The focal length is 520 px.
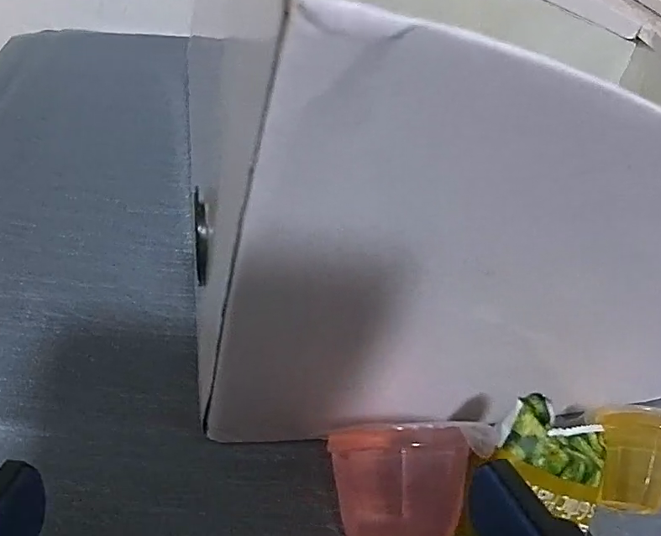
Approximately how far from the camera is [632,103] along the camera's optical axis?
0.235ft

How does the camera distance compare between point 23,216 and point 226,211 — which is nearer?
point 226,211

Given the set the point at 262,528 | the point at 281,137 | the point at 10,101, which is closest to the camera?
the point at 281,137

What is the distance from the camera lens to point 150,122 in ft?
0.797

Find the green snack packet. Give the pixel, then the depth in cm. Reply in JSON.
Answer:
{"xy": [543, 456], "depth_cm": 12.1}

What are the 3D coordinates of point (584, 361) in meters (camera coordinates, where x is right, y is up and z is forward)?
(0.079, -0.027, 0.144)

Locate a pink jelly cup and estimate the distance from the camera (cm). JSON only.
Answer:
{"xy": [396, 486], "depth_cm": 11.9}

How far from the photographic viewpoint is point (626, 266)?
4.21 inches

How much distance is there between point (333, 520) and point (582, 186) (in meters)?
0.107

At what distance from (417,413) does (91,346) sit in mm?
102

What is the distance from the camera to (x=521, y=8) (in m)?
0.266

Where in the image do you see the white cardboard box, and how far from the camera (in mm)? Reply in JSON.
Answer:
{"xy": [506, 247], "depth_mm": 94}

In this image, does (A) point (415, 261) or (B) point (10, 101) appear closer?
(A) point (415, 261)

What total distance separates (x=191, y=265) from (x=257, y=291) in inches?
3.83

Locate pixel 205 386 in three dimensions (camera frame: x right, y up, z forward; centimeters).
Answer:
(-3.3, -3.2, 13.2)

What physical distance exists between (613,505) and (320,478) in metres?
0.104

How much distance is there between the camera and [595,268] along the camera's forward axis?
0.105 m

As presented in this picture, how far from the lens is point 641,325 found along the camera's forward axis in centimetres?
13.3

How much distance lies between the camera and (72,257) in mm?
170

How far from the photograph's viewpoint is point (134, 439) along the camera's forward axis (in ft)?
0.432
